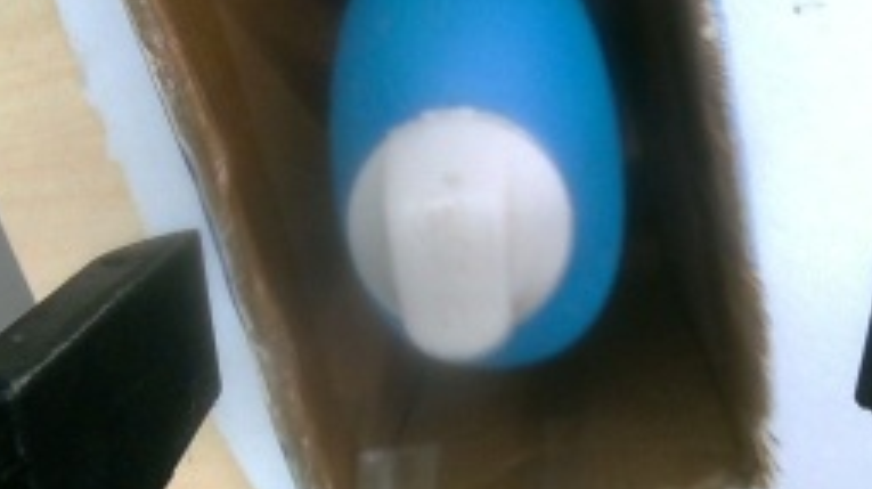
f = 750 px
[request] How far should the jaws open to grab the white cap near (x=459, y=213)? Use cm. Use a full sentence.
[reply] Edge to edge, the white cap near (x=459, y=213) spans 3.2 centimeters.
[request] Range to the blue bottle near (x=473, y=114)? Use cm. Use a full sentence.
[reply] In this image, the depth of the blue bottle near (x=473, y=114) is roughly 10.8 centimeters.
